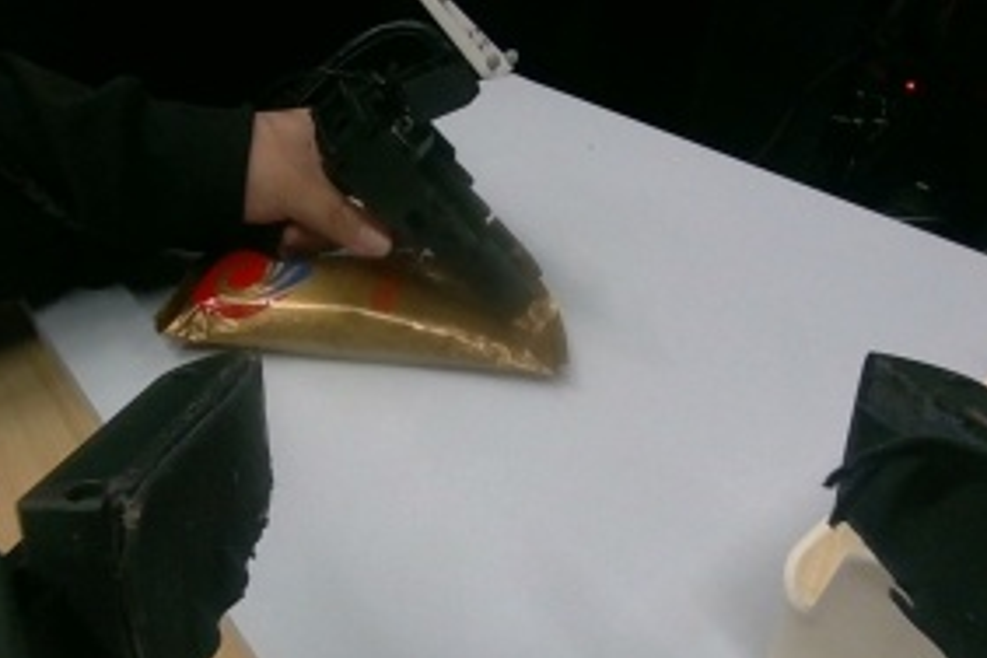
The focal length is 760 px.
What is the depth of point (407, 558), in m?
0.277
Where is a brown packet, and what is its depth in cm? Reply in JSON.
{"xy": [327, 306], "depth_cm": 36.5}
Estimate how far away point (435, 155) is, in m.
0.357
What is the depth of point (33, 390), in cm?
36.8
